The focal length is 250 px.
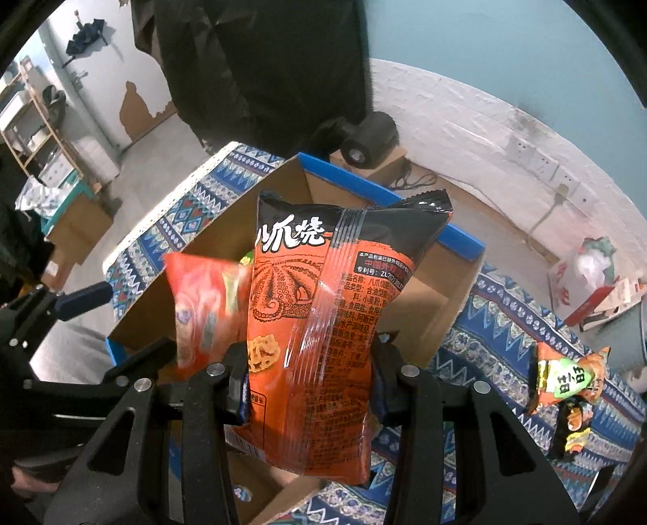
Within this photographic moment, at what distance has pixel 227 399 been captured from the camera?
0.068 meters

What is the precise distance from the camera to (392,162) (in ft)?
2.593

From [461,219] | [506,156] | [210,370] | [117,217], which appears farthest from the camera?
[117,217]

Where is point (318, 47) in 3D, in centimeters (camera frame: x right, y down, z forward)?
(1.5, -58.0, 48.6)

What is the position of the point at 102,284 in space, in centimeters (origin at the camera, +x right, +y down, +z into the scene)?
(-16.2, 1.8, 14.0)

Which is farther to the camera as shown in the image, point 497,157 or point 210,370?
point 497,157

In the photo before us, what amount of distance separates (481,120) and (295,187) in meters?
0.646

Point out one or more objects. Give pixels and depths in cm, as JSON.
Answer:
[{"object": "blue patterned cloth", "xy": [505, 319], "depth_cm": 22.3}]

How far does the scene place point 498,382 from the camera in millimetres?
198

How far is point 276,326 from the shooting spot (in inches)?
3.24

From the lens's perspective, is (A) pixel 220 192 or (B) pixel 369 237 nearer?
(B) pixel 369 237

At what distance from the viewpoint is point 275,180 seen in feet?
0.887

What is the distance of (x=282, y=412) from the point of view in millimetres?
73

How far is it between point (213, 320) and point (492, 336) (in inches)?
11.31

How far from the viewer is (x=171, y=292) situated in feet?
0.767

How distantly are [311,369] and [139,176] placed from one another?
1.786 m

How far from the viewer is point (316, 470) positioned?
0.069 meters

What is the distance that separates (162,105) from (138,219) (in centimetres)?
147.5
